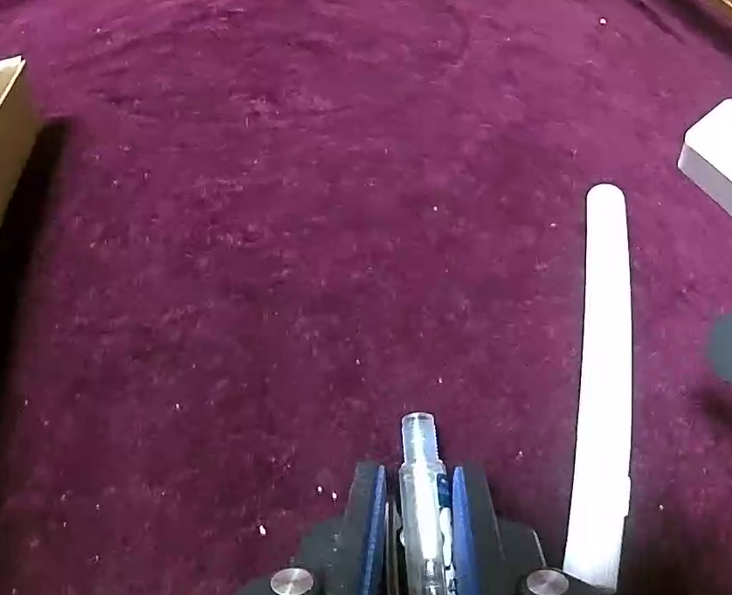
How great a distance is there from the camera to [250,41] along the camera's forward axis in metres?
0.260

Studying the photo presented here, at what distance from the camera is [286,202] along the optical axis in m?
0.184

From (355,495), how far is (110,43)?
0.936 feet

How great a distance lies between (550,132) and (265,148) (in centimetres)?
12.6

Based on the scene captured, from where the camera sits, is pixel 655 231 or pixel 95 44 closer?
pixel 655 231

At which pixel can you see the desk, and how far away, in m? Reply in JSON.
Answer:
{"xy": [322, 148], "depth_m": 0.204}

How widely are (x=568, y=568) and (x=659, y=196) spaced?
0.548ft

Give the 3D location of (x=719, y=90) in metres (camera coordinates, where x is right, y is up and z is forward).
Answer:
(0.242, 0.153, 0.297)

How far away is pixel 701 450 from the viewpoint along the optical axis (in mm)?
136

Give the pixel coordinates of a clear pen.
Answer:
[429,542]

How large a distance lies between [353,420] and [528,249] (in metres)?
0.088

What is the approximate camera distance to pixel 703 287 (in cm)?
17.7

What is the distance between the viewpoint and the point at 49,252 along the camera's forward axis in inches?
6.46

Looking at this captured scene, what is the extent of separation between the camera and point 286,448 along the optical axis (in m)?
0.131

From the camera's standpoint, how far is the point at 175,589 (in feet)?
0.349

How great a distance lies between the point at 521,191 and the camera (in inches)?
7.78

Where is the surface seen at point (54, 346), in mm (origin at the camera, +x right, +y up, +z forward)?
(-94, -13, 142)

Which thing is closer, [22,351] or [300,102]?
[22,351]
